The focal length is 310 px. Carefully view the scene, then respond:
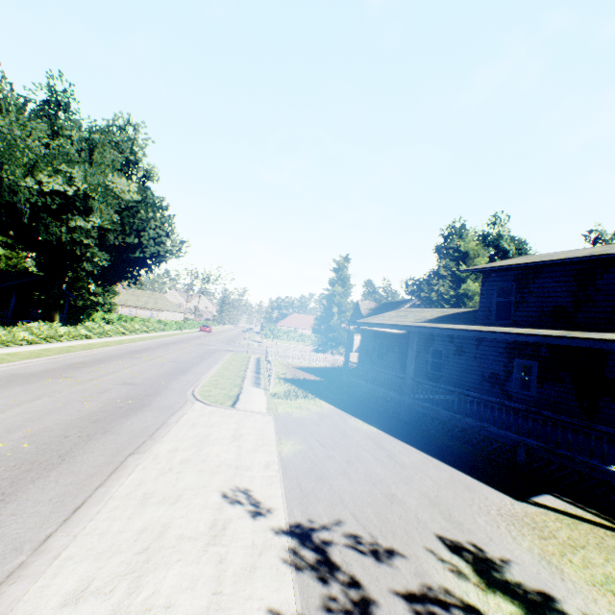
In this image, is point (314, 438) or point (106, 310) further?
point (106, 310)

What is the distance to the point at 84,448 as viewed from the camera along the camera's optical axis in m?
7.45

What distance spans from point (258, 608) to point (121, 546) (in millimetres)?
2251

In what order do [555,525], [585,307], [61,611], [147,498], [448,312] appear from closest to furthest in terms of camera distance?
[61,611] → [147,498] → [555,525] → [585,307] → [448,312]

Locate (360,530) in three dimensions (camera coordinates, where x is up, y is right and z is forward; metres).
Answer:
(-4.17, 1.00, 5.74)

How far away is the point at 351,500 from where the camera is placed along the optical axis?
22.2ft

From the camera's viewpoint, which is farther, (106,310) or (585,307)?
(106,310)

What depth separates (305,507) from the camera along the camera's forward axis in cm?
624

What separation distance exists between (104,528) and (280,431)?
6.08m

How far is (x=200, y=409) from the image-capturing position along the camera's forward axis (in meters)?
11.6

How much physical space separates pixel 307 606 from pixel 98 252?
3000cm

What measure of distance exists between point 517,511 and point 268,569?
244 inches

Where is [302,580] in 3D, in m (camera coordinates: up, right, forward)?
(-3.93, -0.08, 4.43)

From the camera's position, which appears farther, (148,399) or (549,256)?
(549,256)

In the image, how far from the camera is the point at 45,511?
5098 millimetres

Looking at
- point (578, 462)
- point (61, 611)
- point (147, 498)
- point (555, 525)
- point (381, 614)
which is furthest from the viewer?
point (578, 462)

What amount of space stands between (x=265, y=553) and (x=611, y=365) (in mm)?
14586

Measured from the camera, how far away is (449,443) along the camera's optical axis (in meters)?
11.7

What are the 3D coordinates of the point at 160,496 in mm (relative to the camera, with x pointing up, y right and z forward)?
(-3603, -2796, 5867)

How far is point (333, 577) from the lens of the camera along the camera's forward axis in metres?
4.57

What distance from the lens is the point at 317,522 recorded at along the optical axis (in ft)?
19.1

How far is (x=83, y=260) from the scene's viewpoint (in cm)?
2628

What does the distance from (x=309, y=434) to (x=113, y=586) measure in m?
7.21
